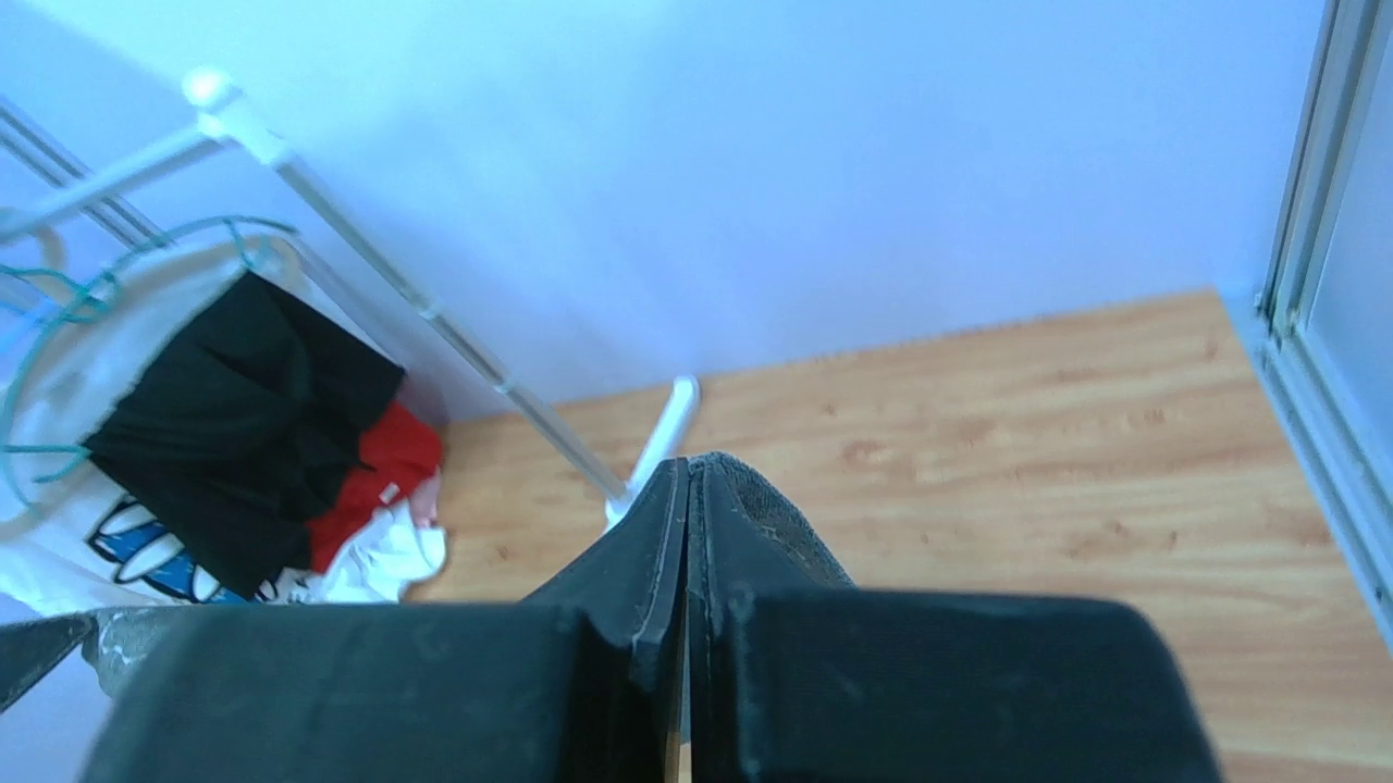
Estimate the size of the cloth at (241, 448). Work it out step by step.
Real size ≈ 28.6 cm
Opposite edges: (170, 532), (343, 329)
Size in pixels = √((343 − 170)² + (532 − 329)²) = 267 px
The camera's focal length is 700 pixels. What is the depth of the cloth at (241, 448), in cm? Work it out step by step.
Distance = focal length × real size / size in pixels = 700 × 28.6 / 267 = 75.0 cm
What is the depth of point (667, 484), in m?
0.121
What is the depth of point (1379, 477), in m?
0.545
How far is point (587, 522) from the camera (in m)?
0.858
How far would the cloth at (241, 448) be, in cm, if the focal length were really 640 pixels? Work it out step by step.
Distance = focal length × real size / size in pixels = 640 × 28.6 / 267 = 68.6 cm
